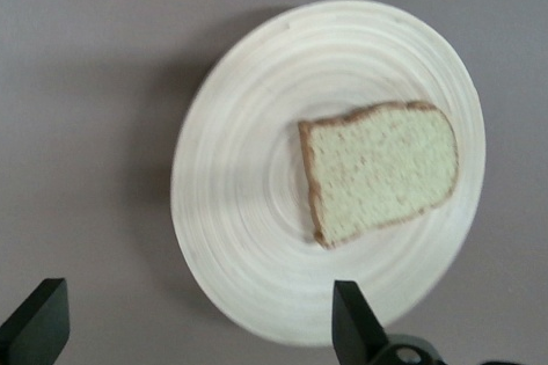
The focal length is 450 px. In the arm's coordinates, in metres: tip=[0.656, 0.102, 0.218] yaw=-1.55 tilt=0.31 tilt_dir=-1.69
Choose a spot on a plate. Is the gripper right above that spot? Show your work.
Plate: at (329, 57)
Where the gripper would land: (136, 180)
Error right in the picture ~ 0.163 m
Error up in the picture ~ 0.099 m
Picture right, in the arm's axes = (cos(yaw), sin(yaw)) = (cos(-1.55), sin(-1.55)) = (0.021, -1.000)
Picture up, in the arm's axes = (-sin(yaw), cos(yaw)) = (1.000, 0.021)
Move = error right * picture right + error up * picture up = 0.163 * (0.021, -1.000) + 0.099 * (1.000, 0.021) = (0.102, -0.161) m
Target = tip + move = (0.656, 0.102) + (0.102, -0.161) = (0.758, -0.059) m
Distance to move = sqrt(0.102**2 + (-0.161)**2) = 0.191 m
Lined up (within 0.02 m)? 0.191 >= 0.02, so no
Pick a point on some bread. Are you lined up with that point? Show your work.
Bread: at (380, 161)
Where the gripper would land: (136, 180)
Error right in the picture ~ 0.215 m
Error up in the picture ~ 0.006 m
Picture right, in the arm's axes = (cos(yaw), sin(yaw)) = (cos(-1.55), sin(-1.55)) = (0.021, -1.000)
Picture up, in the arm's axes = (-sin(yaw), cos(yaw)) = (1.000, 0.021)
Move = error right * picture right + error up * picture up = 0.215 * (0.021, -1.000) + 0.006 * (1.000, 0.021) = (0.011, -0.215) m
Target = tip + move = (0.656, 0.102) + (0.011, -0.215) = (0.667, -0.113) m
Distance to move = sqrt(0.011**2 + (-0.215)**2) = 0.215 m
Lined up (within 0.02 m)? 0.215 >= 0.02, so no
